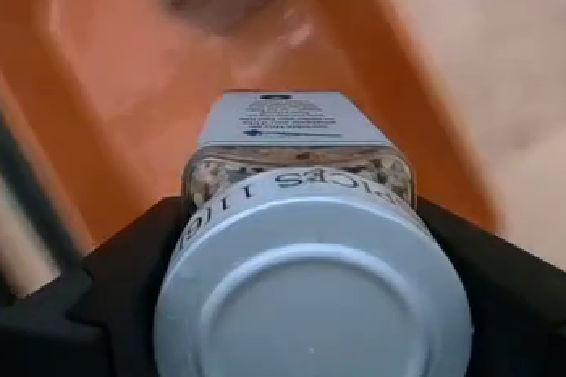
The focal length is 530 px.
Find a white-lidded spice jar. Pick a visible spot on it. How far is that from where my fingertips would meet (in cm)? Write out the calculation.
Where the fingertips would meet: at (289, 229), depth ~ 11.0 cm
White-lidded spice jar: at (309, 311), depth ~ 6.7 cm
Ahead = object depth - fingertip depth = 6.7 - 11.0 = -4.3 cm
Right of the fingertips ~ -0.1 cm
Down from the fingertips ~ 0.3 cm
Total distance = sqrt(ahead**2 + right**2 + down**2) = sqrt((-4.3)**2 + (-0.1)**2 + 0.3**2) = 4.3 cm
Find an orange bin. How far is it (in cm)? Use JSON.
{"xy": [68, 26], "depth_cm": 24.5}
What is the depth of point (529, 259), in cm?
7.5
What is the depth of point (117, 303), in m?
0.066
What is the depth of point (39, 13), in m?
0.240
